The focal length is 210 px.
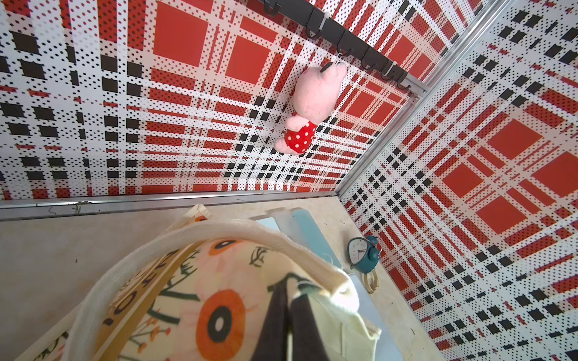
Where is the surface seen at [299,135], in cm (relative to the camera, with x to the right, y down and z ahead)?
(2.2, -9.1, 45.1)

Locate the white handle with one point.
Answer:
(211, 226)

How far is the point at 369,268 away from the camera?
61.3 cm

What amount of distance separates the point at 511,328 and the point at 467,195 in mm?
320

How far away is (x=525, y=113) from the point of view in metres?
0.52

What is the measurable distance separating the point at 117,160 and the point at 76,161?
0.200 feet

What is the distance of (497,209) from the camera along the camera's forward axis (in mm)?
557

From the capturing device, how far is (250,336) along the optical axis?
99 millimetres

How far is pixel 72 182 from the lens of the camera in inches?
16.66

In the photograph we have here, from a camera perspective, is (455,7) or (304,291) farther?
(455,7)

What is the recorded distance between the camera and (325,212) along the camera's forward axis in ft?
2.51

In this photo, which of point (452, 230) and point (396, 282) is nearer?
point (452, 230)

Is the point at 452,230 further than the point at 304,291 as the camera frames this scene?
Yes

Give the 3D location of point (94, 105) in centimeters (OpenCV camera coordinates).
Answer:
(-31.8, -11.5, 34.1)

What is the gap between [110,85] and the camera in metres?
0.33

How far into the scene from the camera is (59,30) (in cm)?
26.3

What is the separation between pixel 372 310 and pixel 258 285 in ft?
1.90

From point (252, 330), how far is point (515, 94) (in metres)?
0.78
